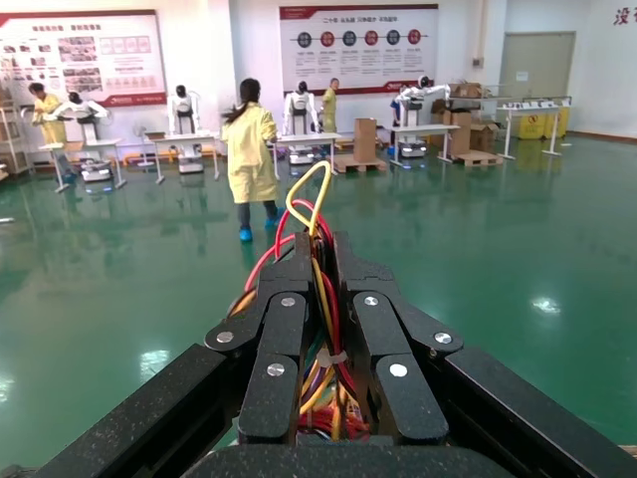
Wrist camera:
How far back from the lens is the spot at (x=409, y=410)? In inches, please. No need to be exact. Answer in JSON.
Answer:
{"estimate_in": 3}
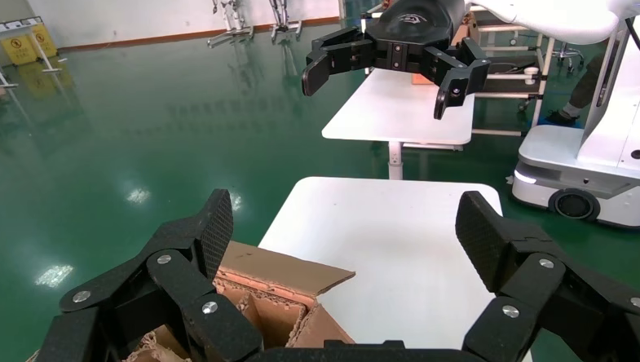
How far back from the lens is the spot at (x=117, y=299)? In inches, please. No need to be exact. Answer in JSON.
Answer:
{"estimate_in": 4}
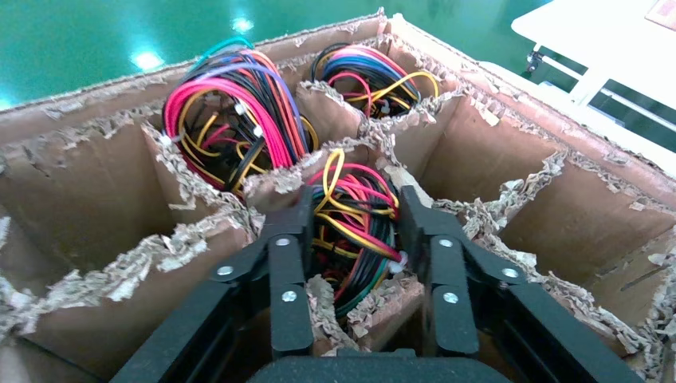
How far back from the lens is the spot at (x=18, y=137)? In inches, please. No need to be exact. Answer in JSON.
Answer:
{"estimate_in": 7}
